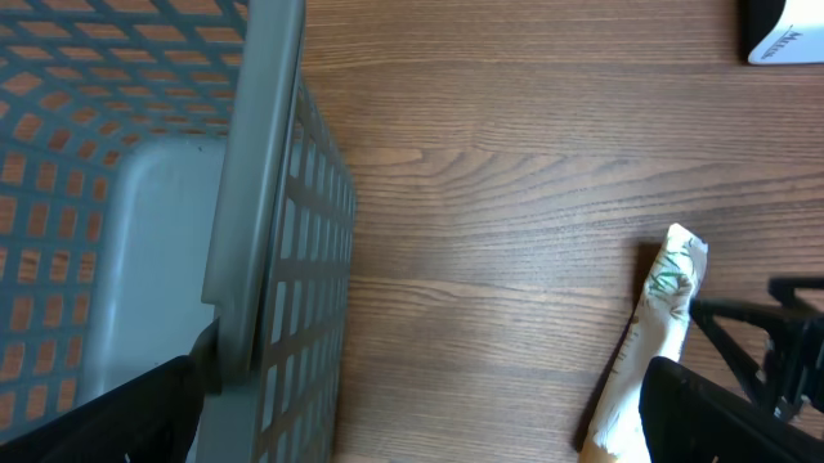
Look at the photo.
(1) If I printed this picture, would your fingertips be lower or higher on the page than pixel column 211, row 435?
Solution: higher
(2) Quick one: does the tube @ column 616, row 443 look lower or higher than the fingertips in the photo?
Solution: lower
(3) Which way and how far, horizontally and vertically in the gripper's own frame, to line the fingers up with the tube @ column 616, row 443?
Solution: right: 157 millimeters; down: 216 millimeters
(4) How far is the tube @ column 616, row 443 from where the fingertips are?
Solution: 305 millimeters
